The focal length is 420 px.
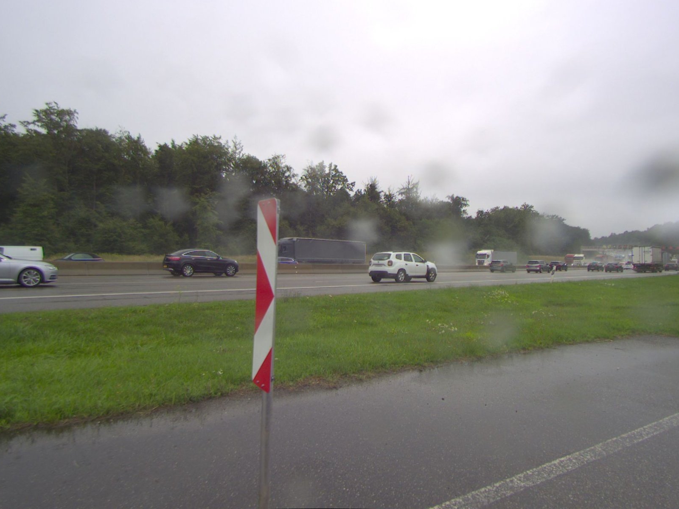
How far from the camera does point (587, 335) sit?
7.91m

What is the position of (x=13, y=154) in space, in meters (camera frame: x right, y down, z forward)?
(-59.59, -17.55, 74.42)

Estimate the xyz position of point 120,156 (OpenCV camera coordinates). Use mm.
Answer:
(-41685, -17916, 78204)

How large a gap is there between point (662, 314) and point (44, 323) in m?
13.2

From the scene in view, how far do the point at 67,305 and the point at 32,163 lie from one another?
86318 mm

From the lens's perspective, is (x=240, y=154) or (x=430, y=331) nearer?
(x=240, y=154)

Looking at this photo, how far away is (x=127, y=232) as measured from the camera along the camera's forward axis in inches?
2598

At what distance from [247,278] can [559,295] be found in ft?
57.2

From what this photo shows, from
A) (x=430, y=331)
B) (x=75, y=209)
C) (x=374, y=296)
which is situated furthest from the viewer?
(x=75, y=209)

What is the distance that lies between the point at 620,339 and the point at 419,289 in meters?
6.94

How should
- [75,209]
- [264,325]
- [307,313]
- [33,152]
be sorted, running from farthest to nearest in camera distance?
[33,152]
[75,209]
[307,313]
[264,325]

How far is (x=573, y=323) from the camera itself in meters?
8.69

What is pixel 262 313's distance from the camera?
8.78 metres

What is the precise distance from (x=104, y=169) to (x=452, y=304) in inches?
3284

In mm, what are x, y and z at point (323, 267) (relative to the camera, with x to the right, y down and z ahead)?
(-1484, 1101, 37419)

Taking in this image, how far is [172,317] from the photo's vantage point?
307 inches

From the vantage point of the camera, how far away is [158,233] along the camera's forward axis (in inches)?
2920

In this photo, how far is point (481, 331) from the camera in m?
7.81

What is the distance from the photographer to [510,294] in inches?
613

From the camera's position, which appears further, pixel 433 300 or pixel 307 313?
pixel 433 300

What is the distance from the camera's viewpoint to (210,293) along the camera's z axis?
36.4 ft

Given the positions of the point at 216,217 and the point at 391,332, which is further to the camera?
the point at 216,217

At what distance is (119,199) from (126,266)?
59.2 meters
